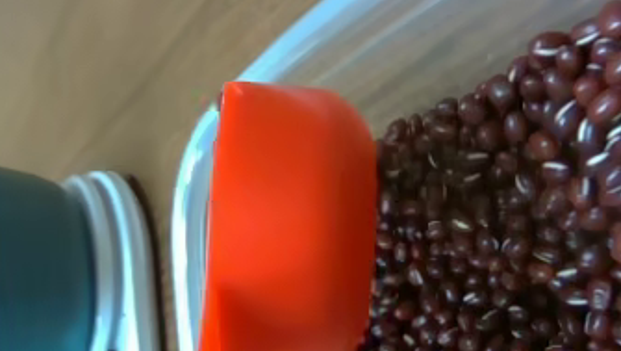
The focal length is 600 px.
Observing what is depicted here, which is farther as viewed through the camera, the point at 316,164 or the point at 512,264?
the point at 512,264

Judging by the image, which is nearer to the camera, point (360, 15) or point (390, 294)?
point (360, 15)

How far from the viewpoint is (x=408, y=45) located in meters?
0.137

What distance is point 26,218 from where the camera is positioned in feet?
1.080

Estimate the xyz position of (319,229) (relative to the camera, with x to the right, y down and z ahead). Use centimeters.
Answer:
(0.1, 1.0, 11.1)

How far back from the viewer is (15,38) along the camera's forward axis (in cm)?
64.3

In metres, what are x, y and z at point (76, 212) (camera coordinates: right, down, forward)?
(-0.148, 0.023, 0.364)

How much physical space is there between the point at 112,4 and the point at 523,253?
1.386 feet

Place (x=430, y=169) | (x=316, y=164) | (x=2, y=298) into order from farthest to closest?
(x=2, y=298) → (x=430, y=169) → (x=316, y=164)

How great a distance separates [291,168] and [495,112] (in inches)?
2.48

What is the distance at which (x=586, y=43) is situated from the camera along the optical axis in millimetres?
127

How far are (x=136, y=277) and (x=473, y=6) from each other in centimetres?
28.9

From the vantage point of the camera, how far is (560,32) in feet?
0.434

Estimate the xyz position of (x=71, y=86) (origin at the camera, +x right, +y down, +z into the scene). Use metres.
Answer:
(-0.235, -0.089, 0.576)

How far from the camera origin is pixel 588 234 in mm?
142

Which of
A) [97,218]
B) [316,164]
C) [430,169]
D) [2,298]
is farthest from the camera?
[97,218]

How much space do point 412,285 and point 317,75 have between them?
0.062m

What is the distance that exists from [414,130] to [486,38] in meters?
0.033

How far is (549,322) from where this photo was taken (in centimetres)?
15.2

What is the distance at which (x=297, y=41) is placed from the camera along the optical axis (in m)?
0.139

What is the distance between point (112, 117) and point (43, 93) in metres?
0.254

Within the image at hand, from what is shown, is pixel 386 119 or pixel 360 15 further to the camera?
pixel 386 119

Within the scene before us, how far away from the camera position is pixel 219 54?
0.327 meters
